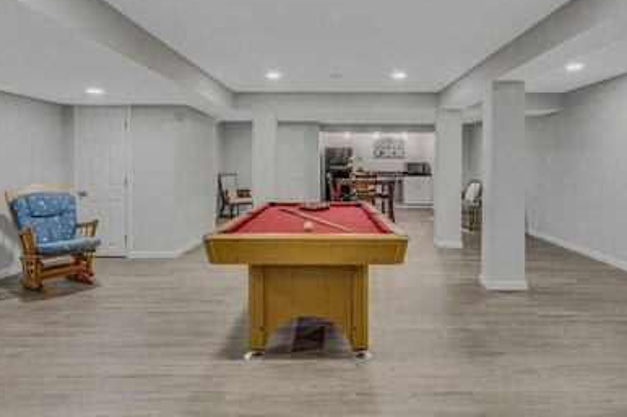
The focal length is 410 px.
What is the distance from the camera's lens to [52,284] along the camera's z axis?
4855 millimetres

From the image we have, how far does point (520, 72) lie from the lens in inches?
143

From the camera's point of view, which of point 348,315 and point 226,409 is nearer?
point 226,409

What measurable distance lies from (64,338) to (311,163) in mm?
6667

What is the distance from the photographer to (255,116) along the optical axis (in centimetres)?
604

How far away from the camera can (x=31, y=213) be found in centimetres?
475

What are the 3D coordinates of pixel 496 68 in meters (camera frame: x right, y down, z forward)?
(1.82, -1.40, 3.91)

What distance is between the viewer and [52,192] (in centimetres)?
502

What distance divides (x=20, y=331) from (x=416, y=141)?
38.4 feet

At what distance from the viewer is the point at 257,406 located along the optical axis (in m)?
2.41

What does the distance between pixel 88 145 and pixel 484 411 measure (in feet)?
19.1

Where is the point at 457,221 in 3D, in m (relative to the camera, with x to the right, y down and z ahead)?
(2.31, 0.17, 6.58)

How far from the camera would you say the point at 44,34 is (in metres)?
2.58

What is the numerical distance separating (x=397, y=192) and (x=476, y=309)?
9316 mm

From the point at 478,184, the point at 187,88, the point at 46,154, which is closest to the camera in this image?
the point at 187,88

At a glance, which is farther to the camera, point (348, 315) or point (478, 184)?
point (478, 184)

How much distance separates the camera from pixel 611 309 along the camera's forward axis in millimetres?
3774

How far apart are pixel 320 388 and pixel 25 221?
12.9 ft

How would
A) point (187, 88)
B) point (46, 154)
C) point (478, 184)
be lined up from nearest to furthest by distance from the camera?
point (187, 88) → point (46, 154) → point (478, 184)

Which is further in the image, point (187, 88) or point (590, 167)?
point (590, 167)

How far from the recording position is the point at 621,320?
3503 mm

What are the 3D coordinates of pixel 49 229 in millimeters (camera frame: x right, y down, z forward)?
(-2978, 204, 4871)

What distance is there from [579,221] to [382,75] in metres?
3.77
